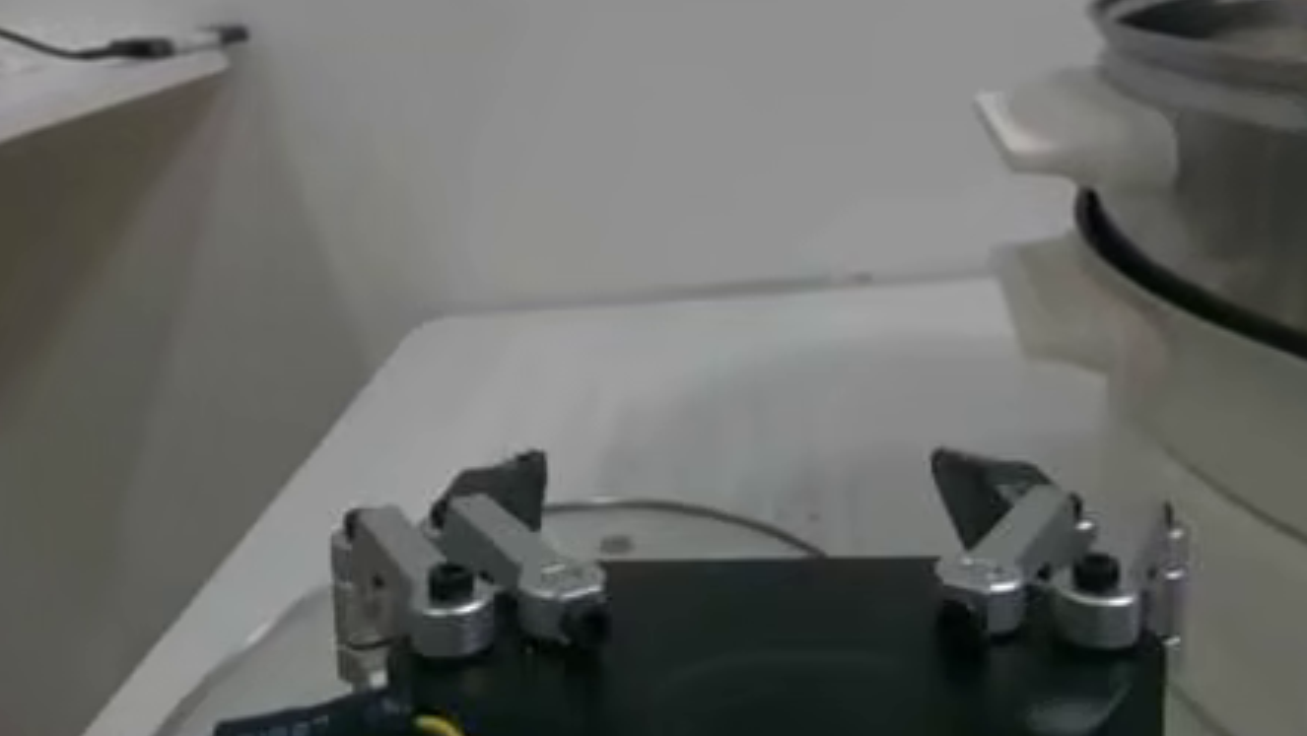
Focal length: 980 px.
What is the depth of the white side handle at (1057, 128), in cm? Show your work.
Actual span ≈ 5.4 cm
Endpoints: (989, 128), (1172, 128)
Apparent span = 1172 - 989 = 183 px
Depth = focal length × actual span / apparent span = 980 × 5.4 / 183 = 28.9 cm
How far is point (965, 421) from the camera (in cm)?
51.0
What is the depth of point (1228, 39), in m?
0.390
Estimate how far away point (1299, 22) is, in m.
0.394
